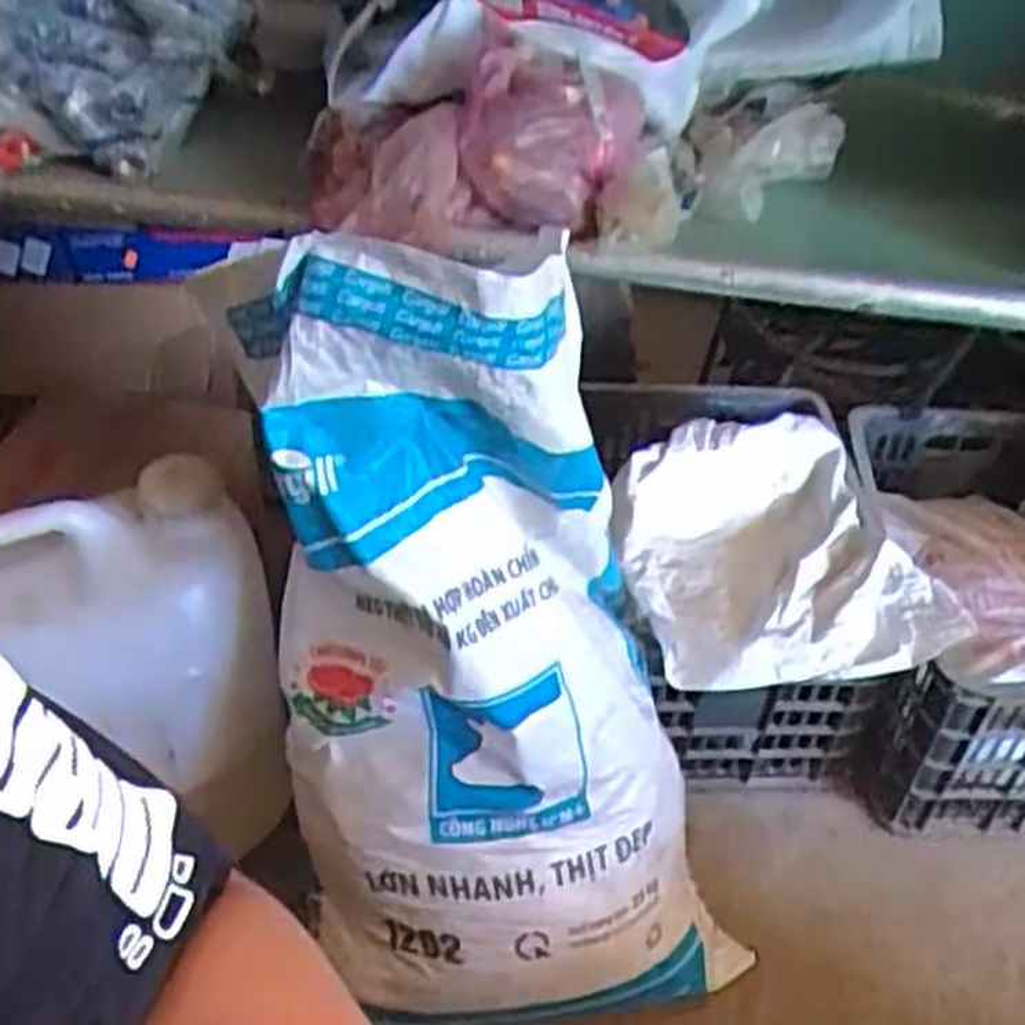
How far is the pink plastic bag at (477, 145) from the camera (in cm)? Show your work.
Edge pixels: (310, 158), (643, 128)
True size ≈ 28.6 cm
Apparent size = √((643 - 310)² + (158 - 128)²) = 334 px
Focal length ≈ 1060 px
Distance = focal length × true size / apparent size = 1060 × 28.6 / 334 = 90.8 cm
